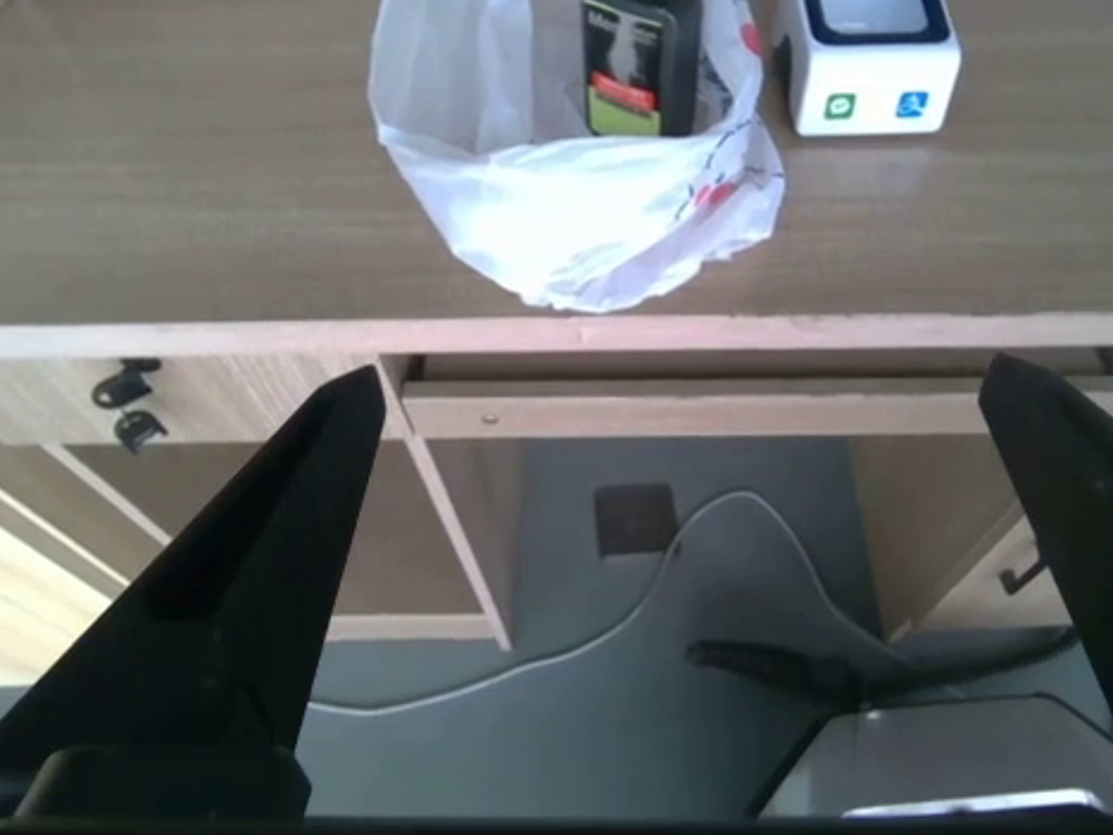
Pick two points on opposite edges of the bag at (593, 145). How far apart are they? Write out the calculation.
Physical span ≈ 21.4 cm
Opposite edges: (386, 145), (774, 145)
Span in pixels = 774 - 386 = 388 px
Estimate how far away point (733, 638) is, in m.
1.016
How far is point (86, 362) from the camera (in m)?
0.460
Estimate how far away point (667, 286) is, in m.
0.391
